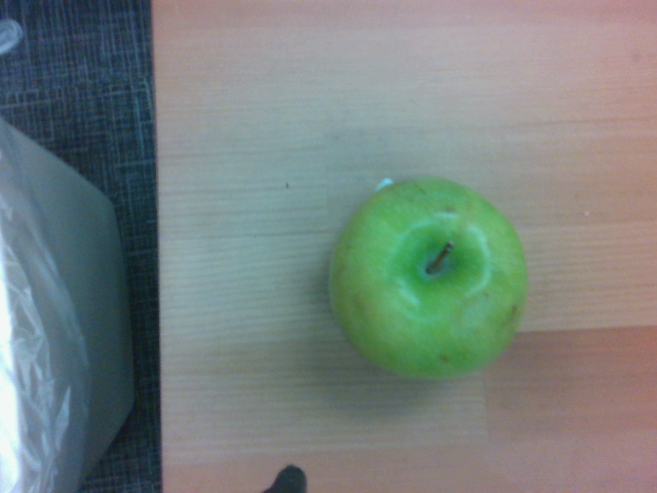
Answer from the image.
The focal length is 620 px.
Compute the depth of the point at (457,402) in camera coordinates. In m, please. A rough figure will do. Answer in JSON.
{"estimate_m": 0.23}
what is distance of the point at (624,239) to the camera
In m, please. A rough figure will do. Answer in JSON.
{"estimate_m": 0.25}
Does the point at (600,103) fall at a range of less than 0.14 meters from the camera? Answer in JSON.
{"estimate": false}
